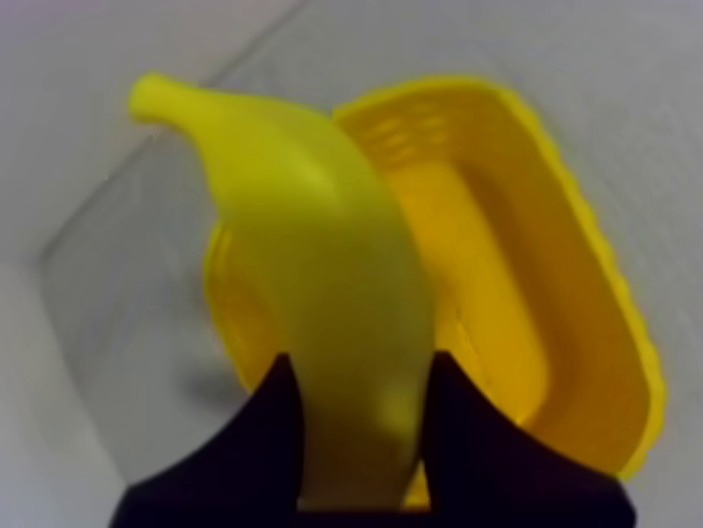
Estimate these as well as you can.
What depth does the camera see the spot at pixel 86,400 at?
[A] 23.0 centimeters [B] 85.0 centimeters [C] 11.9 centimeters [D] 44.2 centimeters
[D] 44.2 centimeters
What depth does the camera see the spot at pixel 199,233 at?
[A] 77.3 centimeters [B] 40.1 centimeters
[B] 40.1 centimeters
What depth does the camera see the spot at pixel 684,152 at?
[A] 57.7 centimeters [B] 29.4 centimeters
[B] 29.4 centimeters
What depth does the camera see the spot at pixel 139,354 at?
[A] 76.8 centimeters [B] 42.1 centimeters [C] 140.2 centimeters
[B] 42.1 centimeters
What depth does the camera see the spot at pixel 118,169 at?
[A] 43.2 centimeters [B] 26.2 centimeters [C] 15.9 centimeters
[A] 43.2 centimeters
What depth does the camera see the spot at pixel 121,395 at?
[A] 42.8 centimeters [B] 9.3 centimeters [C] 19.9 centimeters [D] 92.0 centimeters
[A] 42.8 centimeters
